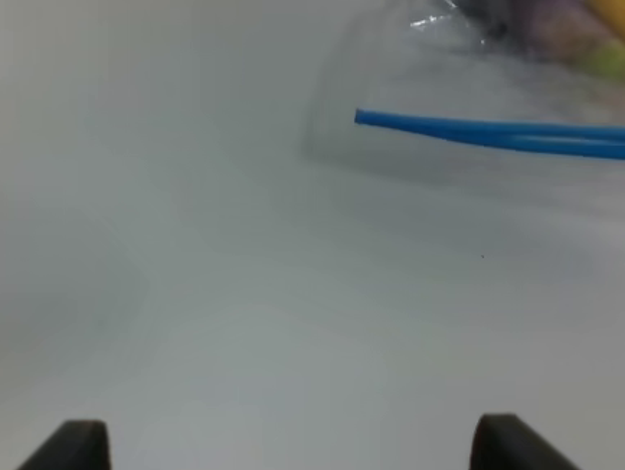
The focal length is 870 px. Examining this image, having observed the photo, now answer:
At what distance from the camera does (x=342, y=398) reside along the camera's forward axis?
0.369 m

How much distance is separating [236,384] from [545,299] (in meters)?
0.151

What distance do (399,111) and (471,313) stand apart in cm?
13.5

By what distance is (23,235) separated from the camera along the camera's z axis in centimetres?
40.8

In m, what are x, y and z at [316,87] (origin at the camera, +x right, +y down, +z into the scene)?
(0.002, -0.083, 0.494)

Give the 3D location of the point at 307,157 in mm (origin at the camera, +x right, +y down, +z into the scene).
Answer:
(-3, -40, 458)

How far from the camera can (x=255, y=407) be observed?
36.2cm

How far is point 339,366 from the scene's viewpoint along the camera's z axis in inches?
14.91

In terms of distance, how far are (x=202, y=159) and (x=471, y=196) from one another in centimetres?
13.9

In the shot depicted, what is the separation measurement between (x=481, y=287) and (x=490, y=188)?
2.59 inches

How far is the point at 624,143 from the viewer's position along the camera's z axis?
18.68 inches

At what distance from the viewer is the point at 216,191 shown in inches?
17.22

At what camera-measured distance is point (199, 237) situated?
1.369 feet

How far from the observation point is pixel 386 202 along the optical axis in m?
0.443

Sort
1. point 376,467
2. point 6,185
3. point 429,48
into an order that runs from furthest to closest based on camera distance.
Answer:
point 429,48
point 6,185
point 376,467

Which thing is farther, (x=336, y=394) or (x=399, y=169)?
(x=399, y=169)

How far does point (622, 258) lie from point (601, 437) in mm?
102

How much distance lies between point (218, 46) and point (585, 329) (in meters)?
0.256

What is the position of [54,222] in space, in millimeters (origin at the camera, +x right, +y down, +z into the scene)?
(-124, -6, 415)

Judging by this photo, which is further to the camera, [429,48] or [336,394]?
[429,48]

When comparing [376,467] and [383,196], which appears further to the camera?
[383,196]

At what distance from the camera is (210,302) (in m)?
0.394

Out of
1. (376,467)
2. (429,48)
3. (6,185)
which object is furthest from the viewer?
(429,48)
